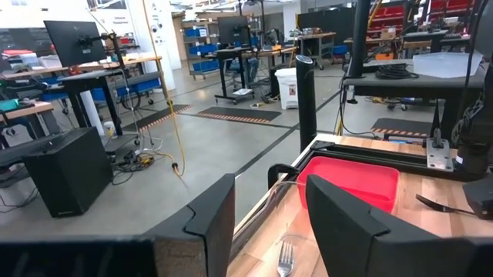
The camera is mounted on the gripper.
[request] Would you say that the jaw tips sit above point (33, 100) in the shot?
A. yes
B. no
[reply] B. no
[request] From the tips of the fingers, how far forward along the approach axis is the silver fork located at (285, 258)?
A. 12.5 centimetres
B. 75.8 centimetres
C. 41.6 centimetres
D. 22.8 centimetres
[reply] D. 22.8 centimetres
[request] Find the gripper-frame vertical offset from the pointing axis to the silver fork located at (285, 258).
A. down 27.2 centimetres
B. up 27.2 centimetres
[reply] A. down 27.2 centimetres
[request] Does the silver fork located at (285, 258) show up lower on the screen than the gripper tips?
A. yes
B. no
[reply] A. yes
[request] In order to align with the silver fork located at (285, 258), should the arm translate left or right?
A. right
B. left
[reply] A. right
